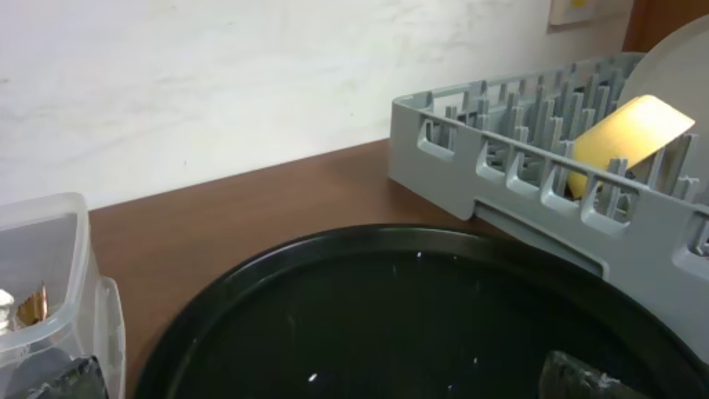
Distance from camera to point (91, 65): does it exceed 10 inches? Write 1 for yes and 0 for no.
1

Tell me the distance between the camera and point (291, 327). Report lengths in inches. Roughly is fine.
14 inches.

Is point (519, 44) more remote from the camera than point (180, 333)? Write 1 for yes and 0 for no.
1

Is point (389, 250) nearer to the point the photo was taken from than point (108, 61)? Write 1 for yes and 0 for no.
1

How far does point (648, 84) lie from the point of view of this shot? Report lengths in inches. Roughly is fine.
20 inches.

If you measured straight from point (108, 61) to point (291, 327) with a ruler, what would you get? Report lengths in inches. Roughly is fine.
15 inches.

